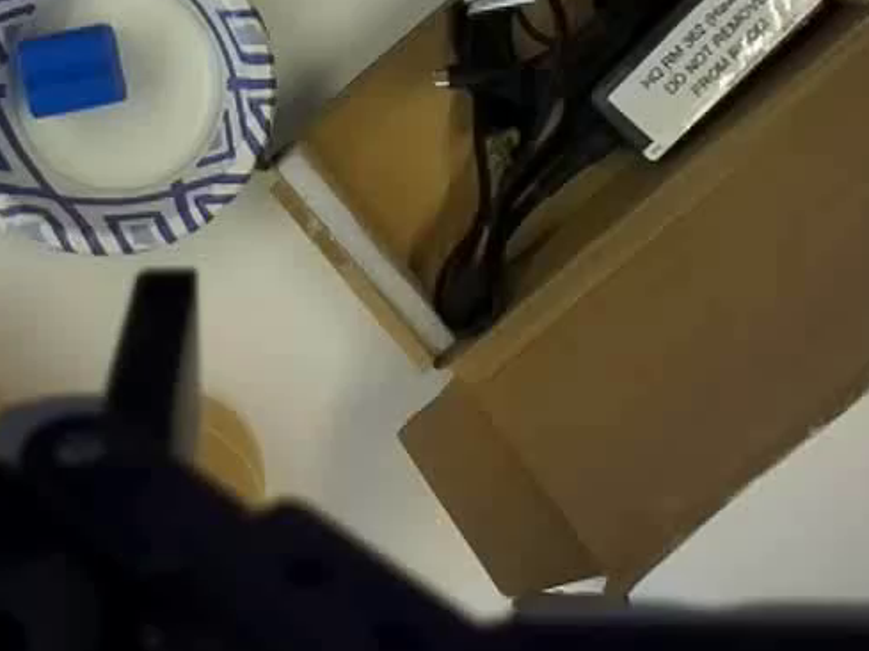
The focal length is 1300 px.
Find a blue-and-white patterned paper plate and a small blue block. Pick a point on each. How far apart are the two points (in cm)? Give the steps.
Blue-and-white patterned paper plate: pixel (107, 180), depth ≈ 62.7 cm
Small blue block: pixel (68, 64), depth ≈ 59.6 cm
Offset across the image ≈ 5.5 cm
Depth offset = 62.7 - 59.6 = 3.1 cm
Total distance = √(offset across the image² + depth offset²) = √(5.5² + 3.1²) = 6.3 cm
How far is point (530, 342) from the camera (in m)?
0.599
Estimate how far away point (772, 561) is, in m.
0.667
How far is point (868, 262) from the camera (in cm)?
51.4
